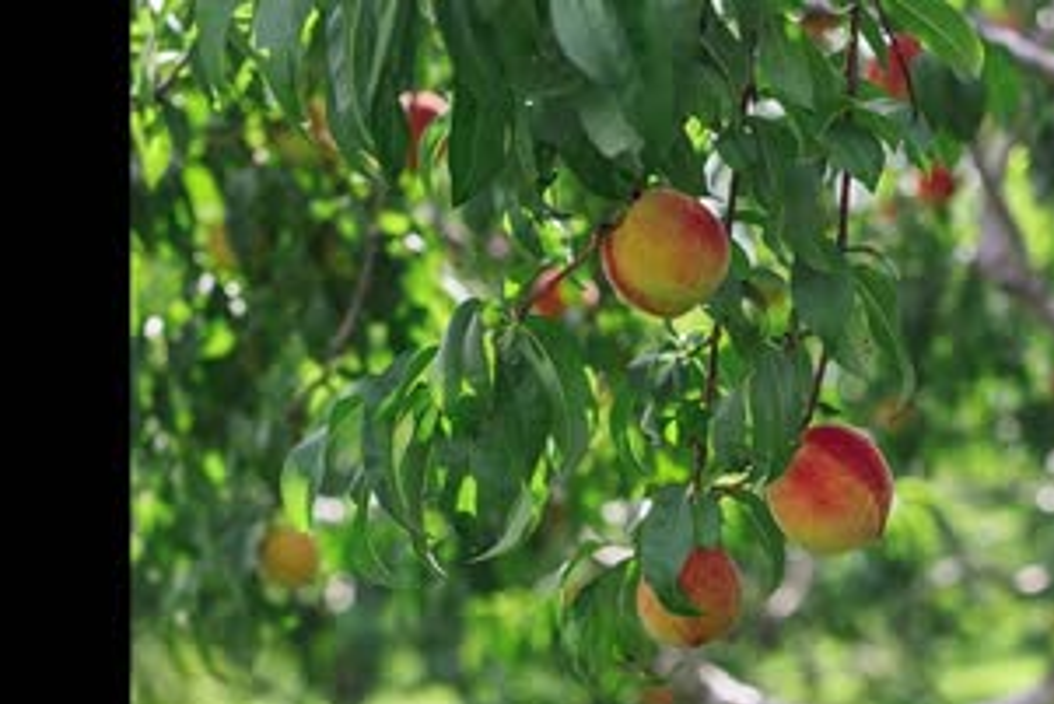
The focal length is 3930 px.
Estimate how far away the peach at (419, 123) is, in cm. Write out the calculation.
Edge pixels: (408, 91), (417, 167)
Physical size ≈ 5.1 cm
Size in pixels = √((417 - 408)² + (167 - 91)²) = 77 px
Depth = focal length · physical size / size in pixels = 3930 · 5.1 / 77 = 260.3 cm
